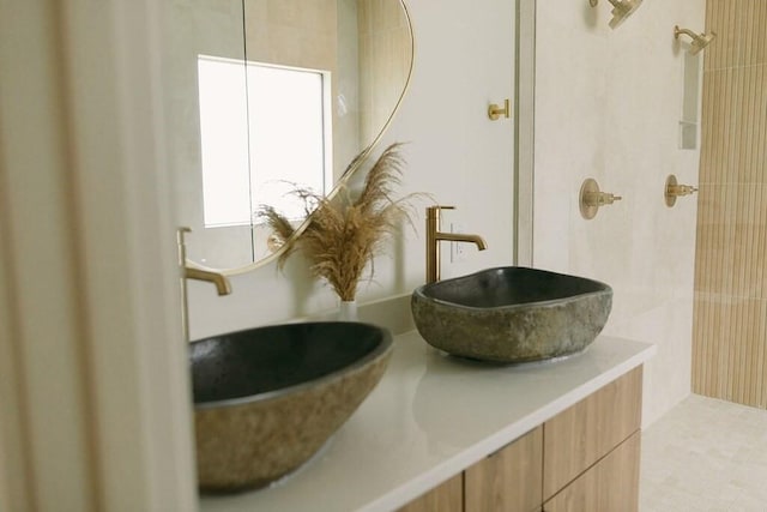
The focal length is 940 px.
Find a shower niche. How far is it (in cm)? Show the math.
Pixel: (690, 103)
Edges: (688, 149), (692, 55)
Apparent size = sqrt((692 - 688)^2 + (149 - 55)^2) = 94 px
True size: about 35.6 cm
Distance from the camera = focal length * true size / apparent size = 940 * 35.6 / 94 = 356.0 cm
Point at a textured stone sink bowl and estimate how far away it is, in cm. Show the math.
Pixel: (512, 314)
Edges: (414, 317), (608, 312)
Apparent size = sqrt((608 - 414)^2 + (317 - 312)^2) = 194 px
True size: about 39.8 cm
Distance from the camera = focal length * true size / apparent size = 940 * 39.8 / 194 = 192.8 cm
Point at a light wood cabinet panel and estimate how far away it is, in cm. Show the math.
Pixel: (590, 431)
Edges: (543, 499), (641, 368)
Apparent size = sqrt((641 - 543)^2 + (499 - 368)^2) = 164 px
True size: about 33.6 cm
Distance from the camera = focal length * true size / apparent size = 940 * 33.6 / 164 = 192.6 cm
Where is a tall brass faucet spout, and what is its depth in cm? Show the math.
Pixel: (195, 276)
Edges: (188, 228), (188, 339)
Apparent size = 339 - 228 = 111 px
True size: about 18.5 cm
Distance from the camera = focal length * true size / apparent size = 940 * 18.5 / 111 = 156.7 cm
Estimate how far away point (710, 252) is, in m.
3.715
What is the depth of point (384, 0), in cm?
213.2
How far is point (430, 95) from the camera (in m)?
2.281
